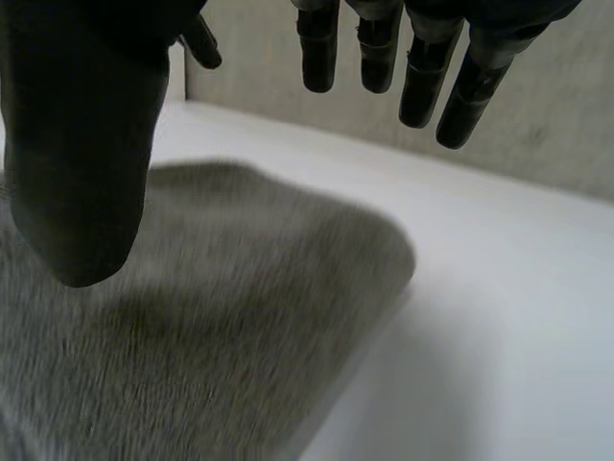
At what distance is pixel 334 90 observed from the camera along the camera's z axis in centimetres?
69.1

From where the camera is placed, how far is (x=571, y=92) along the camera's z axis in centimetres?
50.8

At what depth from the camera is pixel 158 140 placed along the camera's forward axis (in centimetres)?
65.2

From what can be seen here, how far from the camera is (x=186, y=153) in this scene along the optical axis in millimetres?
636

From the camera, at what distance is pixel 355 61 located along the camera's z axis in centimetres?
65.7

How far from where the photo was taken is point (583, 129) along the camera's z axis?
0.508 meters

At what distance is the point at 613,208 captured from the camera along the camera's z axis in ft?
1.673

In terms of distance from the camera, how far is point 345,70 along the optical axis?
672 millimetres

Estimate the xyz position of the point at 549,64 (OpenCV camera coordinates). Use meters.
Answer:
(0.338, -0.224, 0.515)

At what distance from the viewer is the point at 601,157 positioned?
505mm

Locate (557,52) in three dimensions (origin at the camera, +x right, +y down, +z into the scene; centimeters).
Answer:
(34.5, -23.7, 50.7)

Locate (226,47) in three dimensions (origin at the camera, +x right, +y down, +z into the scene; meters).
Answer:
(-0.164, -0.383, 0.801)
